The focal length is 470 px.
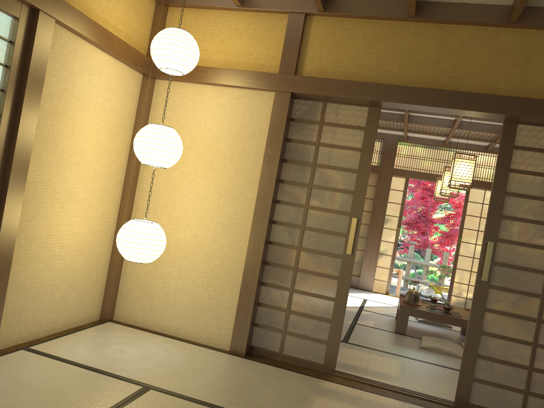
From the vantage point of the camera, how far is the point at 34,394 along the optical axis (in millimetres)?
2624

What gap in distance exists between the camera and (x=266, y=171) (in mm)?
3929

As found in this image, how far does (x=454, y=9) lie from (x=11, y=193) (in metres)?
3.40

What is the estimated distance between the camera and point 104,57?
12.1ft

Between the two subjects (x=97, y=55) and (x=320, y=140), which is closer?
(x=97, y=55)

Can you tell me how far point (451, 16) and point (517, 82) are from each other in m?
0.70

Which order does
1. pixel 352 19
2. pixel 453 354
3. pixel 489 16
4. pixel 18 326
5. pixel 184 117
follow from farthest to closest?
1. pixel 453 354
2. pixel 184 117
3. pixel 352 19
4. pixel 489 16
5. pixel 18 326

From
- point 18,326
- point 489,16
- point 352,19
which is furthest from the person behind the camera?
point 352,19

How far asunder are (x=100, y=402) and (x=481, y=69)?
346 cm

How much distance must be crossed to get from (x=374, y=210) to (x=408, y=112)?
2.62 meters

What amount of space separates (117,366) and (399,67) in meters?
3.06

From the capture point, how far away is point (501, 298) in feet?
11.7

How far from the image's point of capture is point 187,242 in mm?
4140

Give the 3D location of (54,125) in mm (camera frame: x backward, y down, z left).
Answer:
(-3309, -550, 1524)

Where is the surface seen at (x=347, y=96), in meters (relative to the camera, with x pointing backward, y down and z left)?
(-3.76, -0.86, -0.60)

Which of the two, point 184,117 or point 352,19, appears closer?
point 352,19

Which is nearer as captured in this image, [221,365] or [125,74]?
[221,365]

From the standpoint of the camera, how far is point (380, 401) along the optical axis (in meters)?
3.42

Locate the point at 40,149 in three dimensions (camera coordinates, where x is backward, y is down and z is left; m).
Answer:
(-3.21, -0.37, 1.58)

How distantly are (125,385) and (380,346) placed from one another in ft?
9.57

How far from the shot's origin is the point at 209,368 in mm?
3484

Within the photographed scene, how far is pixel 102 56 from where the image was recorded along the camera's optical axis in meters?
3.67

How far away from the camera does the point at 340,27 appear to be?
12.7ft
